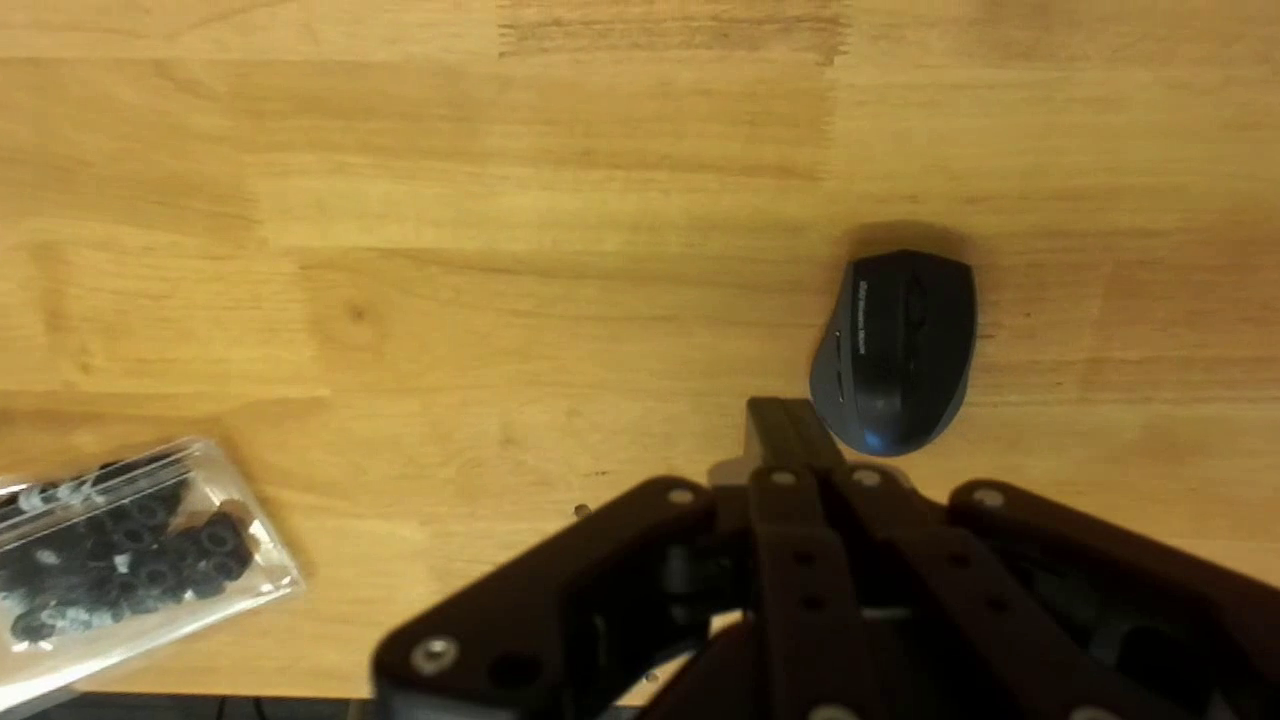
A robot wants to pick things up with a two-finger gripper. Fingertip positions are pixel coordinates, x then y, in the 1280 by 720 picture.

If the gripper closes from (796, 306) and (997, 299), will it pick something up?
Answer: Yes

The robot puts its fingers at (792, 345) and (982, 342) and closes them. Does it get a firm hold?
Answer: Yes

